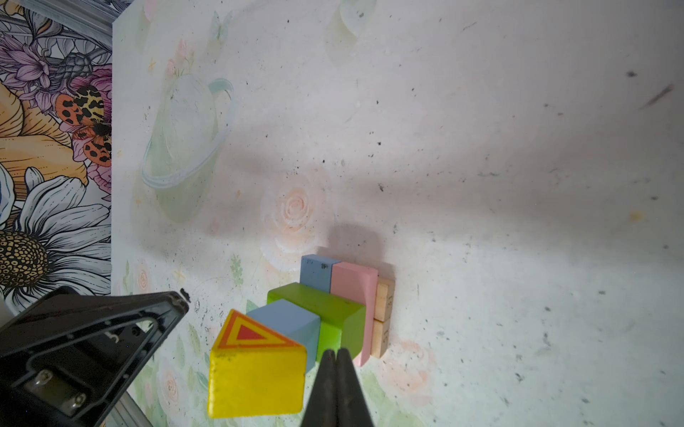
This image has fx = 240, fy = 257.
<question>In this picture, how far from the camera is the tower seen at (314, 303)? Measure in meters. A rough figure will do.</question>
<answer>Seen from the camera, the tower seen at (314, 303) lies at a depth of 0.15 meters.</answer>
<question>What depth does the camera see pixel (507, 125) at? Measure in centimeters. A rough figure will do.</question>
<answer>Pixel (507, 125) appears at a camera distance of 14 centimeters.</answer>
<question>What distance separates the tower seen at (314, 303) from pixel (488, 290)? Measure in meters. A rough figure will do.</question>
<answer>The tower seen at (314, 303) and pixel (488, 290) are 0.11 meters apart.</answer>
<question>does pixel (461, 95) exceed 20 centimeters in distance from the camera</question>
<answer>no</answer>
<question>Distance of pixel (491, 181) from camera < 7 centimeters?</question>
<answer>no</answer>
